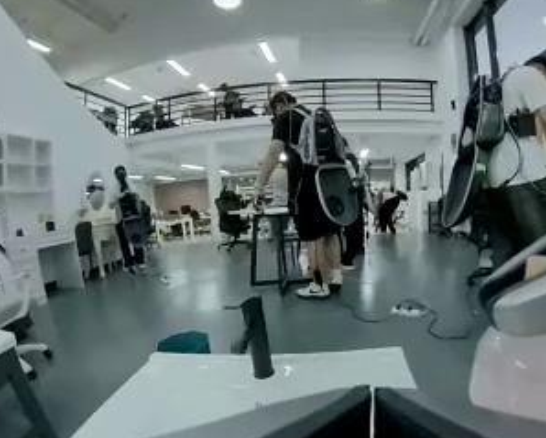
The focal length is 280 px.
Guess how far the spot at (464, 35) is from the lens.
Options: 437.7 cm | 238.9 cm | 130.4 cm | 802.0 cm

437.7 cm

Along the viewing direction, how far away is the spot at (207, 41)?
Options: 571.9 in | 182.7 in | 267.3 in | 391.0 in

267.3 in

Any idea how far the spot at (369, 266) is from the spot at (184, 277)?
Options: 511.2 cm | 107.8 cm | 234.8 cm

234.8 cm

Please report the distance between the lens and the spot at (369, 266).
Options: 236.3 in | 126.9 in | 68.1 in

126.9 in

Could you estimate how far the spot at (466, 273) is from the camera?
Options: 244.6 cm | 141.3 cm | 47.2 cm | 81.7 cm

244.6 cm

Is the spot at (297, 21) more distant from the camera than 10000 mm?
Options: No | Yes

No

